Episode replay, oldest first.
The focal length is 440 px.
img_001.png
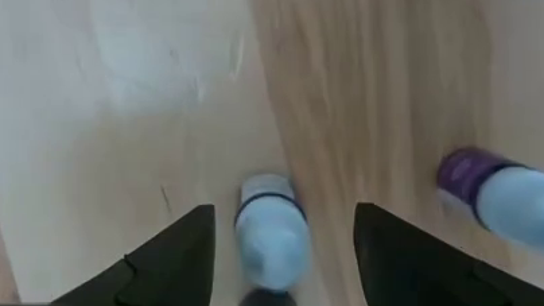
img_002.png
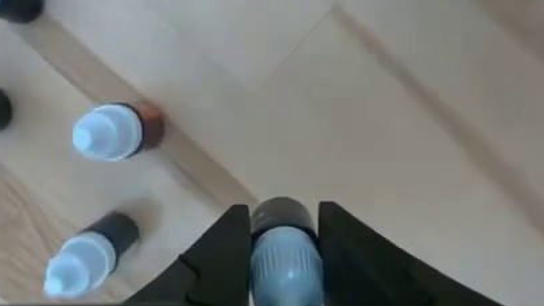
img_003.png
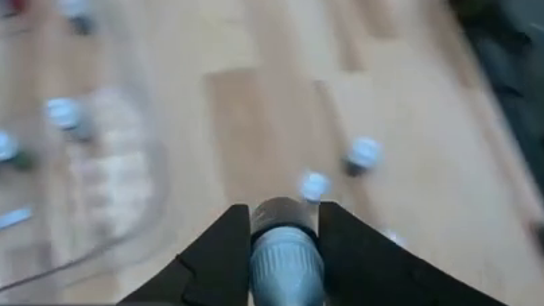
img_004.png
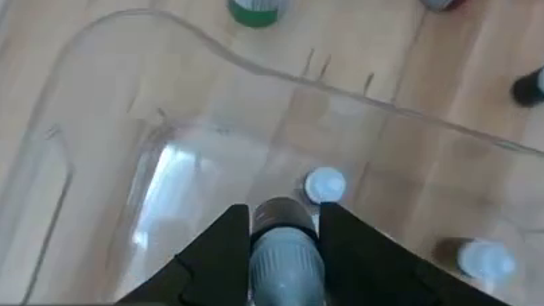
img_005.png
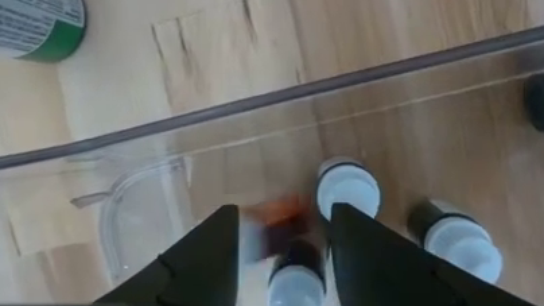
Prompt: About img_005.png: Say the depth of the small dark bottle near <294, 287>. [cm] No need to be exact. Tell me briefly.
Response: Depth: 13 cm.

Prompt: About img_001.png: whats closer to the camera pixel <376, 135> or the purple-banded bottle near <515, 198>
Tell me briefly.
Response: Going with the purple-banded bottle near <515, 198>.

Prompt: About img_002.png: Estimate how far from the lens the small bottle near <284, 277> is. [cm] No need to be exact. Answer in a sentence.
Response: Its depth is about 9 cm.

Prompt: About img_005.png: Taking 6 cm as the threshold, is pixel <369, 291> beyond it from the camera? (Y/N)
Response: Y

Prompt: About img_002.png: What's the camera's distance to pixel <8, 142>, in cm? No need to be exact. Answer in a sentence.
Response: The depth is 17 cm.

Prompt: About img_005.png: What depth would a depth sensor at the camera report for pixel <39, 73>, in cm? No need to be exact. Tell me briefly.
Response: About 17 cm.

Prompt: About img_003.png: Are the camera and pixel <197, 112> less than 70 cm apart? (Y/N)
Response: Y

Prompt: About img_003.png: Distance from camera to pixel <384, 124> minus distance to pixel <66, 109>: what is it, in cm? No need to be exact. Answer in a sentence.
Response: It's 6 cm deeper.

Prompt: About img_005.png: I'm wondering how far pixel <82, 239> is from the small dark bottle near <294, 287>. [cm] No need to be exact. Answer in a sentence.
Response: I get 10 cm.

